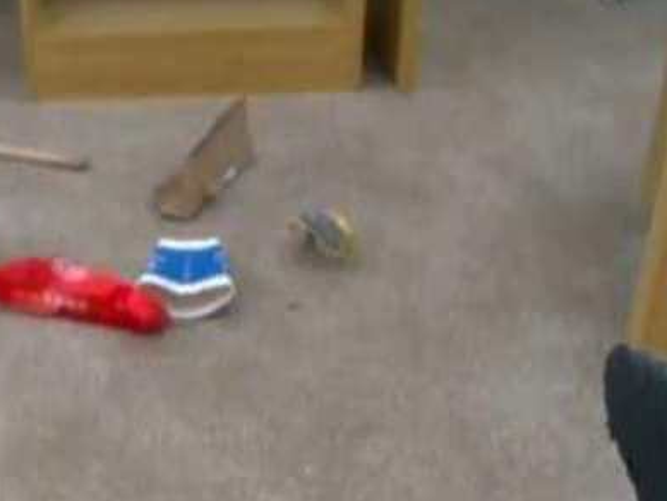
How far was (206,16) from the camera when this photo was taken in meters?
1.46

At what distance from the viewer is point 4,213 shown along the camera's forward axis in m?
1.09

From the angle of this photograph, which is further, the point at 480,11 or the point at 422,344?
the point at 480,11

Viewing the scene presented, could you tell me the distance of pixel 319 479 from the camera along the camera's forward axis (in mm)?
761

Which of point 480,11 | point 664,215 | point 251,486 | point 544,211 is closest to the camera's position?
point 251,486

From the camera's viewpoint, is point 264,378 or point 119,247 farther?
point 119,247

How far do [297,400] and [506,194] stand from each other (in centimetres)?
49.8

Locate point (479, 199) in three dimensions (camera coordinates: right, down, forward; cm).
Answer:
(19.6, -5.0, 120.6)

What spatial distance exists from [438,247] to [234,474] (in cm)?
43.6

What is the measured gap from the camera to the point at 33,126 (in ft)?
4.29

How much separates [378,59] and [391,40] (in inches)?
2.93

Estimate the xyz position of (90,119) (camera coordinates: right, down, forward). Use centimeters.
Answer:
(-40.4, -16.4, 133.2)

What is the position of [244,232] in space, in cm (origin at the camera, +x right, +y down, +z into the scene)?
(-12.2, -1.8, 108.9)

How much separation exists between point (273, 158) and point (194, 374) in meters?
0.45

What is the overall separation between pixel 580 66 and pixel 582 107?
0.583 feet

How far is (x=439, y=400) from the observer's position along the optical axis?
863mm

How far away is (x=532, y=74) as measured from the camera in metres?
1.58

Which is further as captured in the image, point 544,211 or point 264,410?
point 544,211

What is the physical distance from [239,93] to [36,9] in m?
0.37

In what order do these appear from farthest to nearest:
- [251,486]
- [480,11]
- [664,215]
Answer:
[480,11] > [664,215] > [251,486]

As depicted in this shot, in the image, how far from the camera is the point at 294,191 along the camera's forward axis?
118.9 cm

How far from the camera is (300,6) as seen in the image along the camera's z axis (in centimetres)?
152.2

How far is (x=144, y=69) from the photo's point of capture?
4.581 feet
